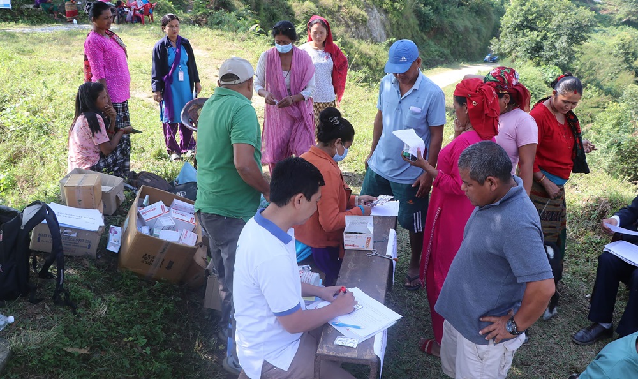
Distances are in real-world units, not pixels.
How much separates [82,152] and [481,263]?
374cm

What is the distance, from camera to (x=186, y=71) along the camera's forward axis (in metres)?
5.80

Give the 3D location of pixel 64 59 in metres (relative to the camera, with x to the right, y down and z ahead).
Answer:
(-5.70, -2.92, 10.09)

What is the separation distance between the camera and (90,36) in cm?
473

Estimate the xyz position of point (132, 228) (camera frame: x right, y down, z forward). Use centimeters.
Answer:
(-138, 29, 334)

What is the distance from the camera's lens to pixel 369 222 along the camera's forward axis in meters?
2.83

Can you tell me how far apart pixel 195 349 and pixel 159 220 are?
1.07m

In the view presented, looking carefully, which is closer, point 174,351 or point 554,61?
point 174,351

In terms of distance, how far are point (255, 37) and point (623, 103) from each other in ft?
51.1

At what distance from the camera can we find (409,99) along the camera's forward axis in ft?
11.4

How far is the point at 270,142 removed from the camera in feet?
15.2

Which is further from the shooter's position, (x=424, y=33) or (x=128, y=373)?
(x=424, y=33)

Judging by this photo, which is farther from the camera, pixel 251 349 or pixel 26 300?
pixel 26 300

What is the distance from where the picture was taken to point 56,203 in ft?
12.7

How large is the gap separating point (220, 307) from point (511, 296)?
216 cm

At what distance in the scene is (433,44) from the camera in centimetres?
2902

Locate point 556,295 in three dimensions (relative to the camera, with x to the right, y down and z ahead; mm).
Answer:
(2017, 901, 3830)

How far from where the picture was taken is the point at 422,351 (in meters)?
3.31

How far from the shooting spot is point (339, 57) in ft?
18.0

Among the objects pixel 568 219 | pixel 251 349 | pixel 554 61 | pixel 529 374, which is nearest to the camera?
pixel 251 349

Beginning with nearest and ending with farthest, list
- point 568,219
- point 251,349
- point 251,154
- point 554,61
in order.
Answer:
point 251,349 → point 251,154 → point 568,219 → point 554,61

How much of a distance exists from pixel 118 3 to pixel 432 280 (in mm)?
16803

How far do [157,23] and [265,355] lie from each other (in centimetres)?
1572
